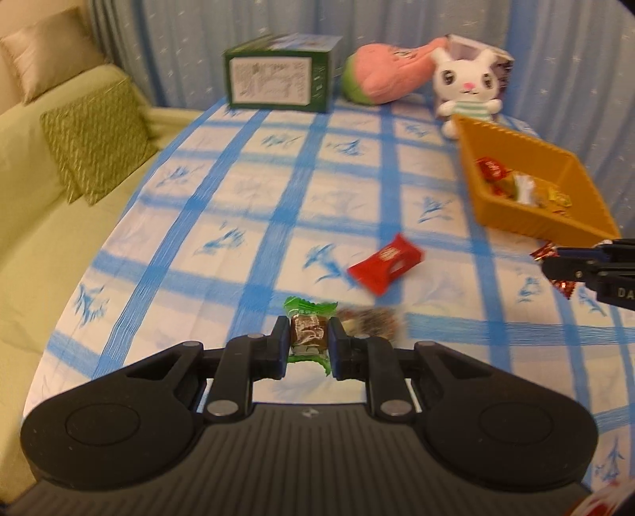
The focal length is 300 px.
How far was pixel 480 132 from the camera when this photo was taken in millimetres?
397

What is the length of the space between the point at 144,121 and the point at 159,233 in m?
1.01

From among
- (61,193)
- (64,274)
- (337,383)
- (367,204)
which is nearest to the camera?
(337,383)

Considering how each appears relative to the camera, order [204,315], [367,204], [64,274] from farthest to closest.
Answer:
[64,274], [367,204], [204,315]

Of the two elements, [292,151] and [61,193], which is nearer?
[292,151]

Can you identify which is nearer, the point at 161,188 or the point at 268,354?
the point at 268,354

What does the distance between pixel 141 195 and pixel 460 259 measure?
16.44 inches

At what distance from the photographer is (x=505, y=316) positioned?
0.832 ft

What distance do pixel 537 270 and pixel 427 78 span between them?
1.425 ft

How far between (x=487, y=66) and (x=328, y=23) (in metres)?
0.52

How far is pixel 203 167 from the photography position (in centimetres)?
40.3

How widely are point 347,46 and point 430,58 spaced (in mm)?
350

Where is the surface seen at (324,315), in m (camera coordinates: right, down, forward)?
(0.007, 0.031, 0.142)

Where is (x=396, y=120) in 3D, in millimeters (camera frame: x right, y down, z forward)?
(169, -256, 521)

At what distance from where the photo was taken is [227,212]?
34.3 cm

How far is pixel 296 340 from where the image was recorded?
0.429ft

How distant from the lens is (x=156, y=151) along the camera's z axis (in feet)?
3.50

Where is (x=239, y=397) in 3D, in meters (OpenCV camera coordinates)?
(-0.017, 0.036, 0.065)

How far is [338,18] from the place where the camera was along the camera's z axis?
66.3 cm

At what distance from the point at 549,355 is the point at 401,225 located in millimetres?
229

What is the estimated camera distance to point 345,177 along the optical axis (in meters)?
0.39

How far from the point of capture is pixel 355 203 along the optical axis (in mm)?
356
